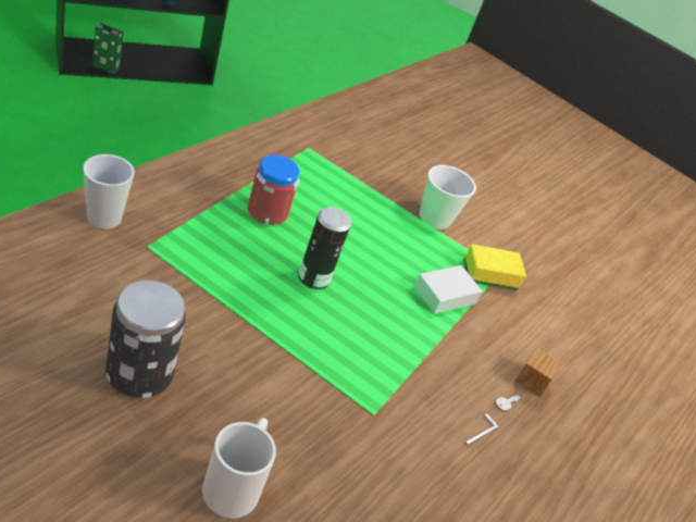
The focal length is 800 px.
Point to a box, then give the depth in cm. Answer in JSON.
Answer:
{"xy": [447, 289], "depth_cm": 131.2}

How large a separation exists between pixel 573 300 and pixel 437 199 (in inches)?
11.78

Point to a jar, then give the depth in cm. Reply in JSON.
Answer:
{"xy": [273, 189], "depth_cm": 129.6}

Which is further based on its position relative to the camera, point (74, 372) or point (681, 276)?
point (681, 276)

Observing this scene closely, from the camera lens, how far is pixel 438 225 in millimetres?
1474

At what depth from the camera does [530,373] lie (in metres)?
1.229

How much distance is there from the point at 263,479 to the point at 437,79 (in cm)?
124.1

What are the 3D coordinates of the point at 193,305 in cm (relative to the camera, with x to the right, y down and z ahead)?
(-22.9, 6.5, 117.7)

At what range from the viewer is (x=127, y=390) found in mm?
1018

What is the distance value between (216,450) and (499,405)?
0.482m

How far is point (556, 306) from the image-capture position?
141.4cm

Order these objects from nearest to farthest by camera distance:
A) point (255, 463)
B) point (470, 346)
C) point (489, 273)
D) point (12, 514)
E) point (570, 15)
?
1. point (12, 514)
2. point (255, 463)
3. point (470, 346)
4. point (489, 273)
5. point (570, 15)

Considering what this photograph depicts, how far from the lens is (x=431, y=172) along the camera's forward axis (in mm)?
1454

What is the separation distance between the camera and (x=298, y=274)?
1.274m

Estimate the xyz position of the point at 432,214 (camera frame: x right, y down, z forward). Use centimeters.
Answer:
(15.2, -8.4, 146.0)

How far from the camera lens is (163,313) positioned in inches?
38.08

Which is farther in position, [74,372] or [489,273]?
[489,273]

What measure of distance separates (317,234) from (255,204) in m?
0.177

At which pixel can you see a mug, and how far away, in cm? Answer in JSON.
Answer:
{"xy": [241, 456], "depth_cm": 97.9}

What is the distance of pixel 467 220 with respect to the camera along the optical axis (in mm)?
1527
